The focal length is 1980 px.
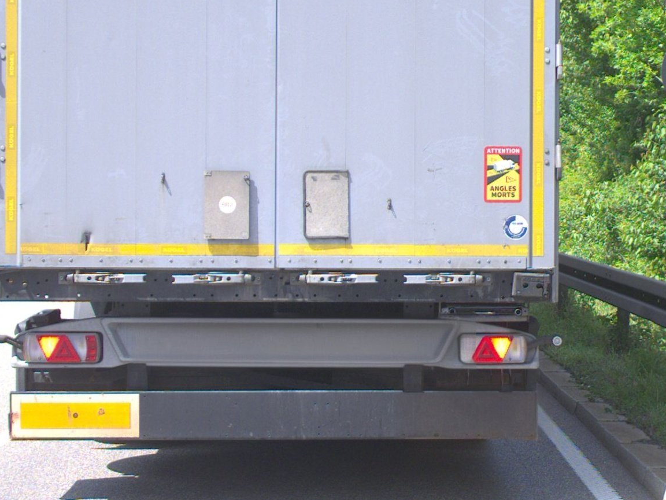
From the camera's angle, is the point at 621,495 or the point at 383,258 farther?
the point at 621,495

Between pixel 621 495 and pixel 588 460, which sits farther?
pixel 588 460

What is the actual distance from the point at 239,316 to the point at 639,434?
104 inches

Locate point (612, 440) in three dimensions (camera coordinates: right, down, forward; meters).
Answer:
(1.64, 1.11, 11.62)

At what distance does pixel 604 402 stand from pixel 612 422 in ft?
2.69

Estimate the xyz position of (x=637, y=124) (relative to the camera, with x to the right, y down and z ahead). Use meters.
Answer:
(5.64, -2.30, 36.43)

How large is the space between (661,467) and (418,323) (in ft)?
5.17

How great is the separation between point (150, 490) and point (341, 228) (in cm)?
159

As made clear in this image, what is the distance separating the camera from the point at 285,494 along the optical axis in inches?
382

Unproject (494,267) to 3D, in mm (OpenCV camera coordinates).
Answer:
(723, 76, 8854)

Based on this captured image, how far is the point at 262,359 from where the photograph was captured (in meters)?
9.09

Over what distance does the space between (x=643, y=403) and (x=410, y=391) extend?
3830 millimetres

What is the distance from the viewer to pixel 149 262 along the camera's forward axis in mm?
8802

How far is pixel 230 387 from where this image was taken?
9.94 m

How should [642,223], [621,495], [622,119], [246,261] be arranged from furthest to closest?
1. [622,119]
2. [642,223]
3. [621,495]
4. [246,261]

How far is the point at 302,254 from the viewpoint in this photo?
880cm

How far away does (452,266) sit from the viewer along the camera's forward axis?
8828 millimetres

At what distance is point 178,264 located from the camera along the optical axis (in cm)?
881

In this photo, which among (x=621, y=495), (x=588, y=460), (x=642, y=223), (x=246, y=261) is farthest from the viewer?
(x=642, y=223)

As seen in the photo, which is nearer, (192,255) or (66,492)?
(192,255)

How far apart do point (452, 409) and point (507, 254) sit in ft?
2.64

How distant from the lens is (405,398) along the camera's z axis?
9940 mm

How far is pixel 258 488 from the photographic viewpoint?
994 centimetres
